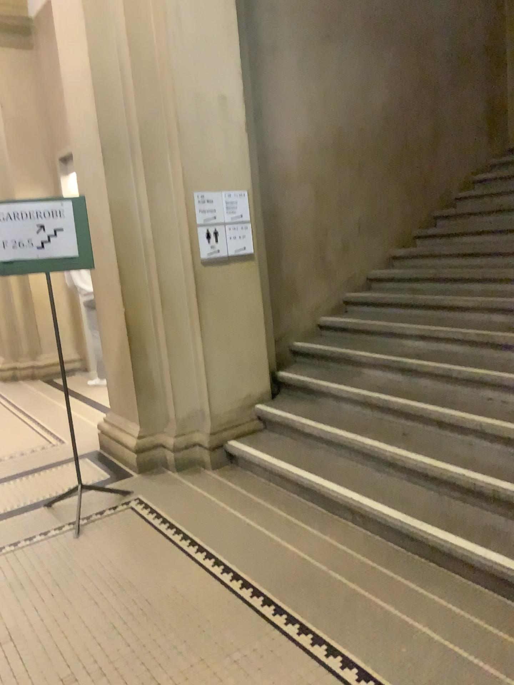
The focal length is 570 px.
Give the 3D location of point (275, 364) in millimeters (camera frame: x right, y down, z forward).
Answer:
(138, 183, 4477)

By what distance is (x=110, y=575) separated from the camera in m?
2.68

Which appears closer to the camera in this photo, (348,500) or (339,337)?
(348,500)

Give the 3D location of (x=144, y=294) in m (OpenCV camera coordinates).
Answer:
(-0.76, -0.31, 3.83)

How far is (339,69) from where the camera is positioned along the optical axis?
4.76 m

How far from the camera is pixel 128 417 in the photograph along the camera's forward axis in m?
4.04

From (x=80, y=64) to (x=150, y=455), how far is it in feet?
8.34

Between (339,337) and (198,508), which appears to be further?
(339,337)

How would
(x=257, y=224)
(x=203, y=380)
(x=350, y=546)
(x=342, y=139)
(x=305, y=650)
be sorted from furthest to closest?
(x=342, y=139) > (x=257, y=224) > (x=203, y=380) > (x=350, y=546) > (x=305, y=650)

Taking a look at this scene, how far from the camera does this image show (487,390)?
3174mm

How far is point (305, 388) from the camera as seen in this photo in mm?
4133

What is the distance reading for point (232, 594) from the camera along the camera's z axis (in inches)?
96.7

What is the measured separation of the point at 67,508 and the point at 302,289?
7.99 ft

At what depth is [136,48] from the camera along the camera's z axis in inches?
137

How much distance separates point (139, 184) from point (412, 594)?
2.79m

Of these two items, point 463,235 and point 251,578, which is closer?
point 251,578

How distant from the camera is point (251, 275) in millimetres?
4090

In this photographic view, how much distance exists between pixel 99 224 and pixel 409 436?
2376mm

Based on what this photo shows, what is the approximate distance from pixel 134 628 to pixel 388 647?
100cm

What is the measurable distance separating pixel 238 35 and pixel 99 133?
4.08 feet

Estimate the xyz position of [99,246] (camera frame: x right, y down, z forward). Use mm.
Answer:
(-1064, -632, 3832)

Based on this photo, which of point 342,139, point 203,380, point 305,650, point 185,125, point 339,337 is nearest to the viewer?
point 305,650

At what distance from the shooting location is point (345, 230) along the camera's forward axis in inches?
196
